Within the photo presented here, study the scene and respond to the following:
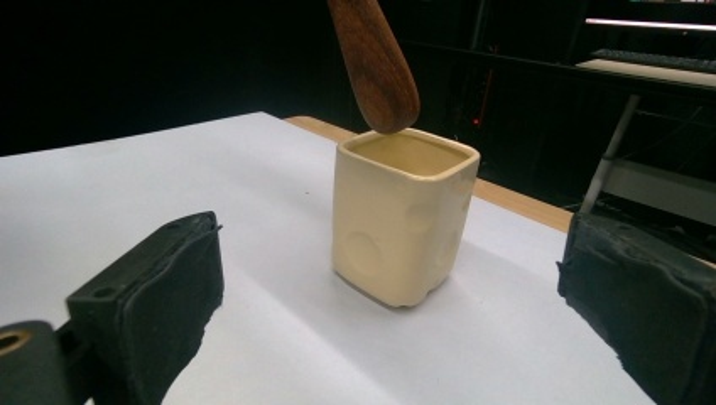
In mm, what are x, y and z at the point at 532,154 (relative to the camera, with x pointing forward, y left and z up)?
(1609, -771, 210)

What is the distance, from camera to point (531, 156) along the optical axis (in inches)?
63.64

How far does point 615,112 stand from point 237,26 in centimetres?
142.9

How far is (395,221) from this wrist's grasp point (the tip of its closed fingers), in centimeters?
11.8

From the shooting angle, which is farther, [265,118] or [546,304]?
[265,118]

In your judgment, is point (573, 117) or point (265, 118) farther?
point (573, 117)

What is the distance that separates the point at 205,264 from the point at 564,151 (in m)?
1.856

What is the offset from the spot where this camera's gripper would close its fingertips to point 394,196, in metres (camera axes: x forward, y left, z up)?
(0.110, -0.013, 0.010)

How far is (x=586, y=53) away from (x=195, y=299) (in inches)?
63.74

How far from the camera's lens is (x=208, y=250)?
0.081 meters

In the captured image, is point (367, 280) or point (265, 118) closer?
point (367, 280)

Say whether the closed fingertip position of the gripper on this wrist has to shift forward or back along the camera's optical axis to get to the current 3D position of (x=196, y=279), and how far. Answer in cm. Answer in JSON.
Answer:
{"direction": "back", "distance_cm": 3.6}

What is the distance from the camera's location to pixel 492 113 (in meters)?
1.850

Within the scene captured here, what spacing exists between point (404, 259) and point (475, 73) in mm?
1888

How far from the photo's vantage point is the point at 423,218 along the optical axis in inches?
8.86

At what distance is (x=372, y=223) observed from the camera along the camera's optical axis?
24.1cm

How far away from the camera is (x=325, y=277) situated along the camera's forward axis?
0.296 m

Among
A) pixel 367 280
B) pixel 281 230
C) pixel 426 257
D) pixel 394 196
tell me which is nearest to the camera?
pixel 394 196

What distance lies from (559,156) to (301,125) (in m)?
1.396

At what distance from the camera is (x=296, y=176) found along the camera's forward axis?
0.459 meters

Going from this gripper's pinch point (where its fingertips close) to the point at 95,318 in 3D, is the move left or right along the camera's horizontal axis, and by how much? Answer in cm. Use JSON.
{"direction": "left", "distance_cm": 4.9}

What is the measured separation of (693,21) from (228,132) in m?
1.549

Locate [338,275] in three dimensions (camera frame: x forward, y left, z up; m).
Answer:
(0.298, 0.015, -0.060)

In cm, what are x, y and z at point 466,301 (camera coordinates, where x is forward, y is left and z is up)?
(28.1, -8.4, -7.6)

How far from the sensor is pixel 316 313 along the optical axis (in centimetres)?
26.2

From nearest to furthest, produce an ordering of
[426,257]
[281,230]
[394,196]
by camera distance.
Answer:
[394,196] < [426,257] < [281,230]

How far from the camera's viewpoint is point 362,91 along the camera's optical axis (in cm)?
19.1
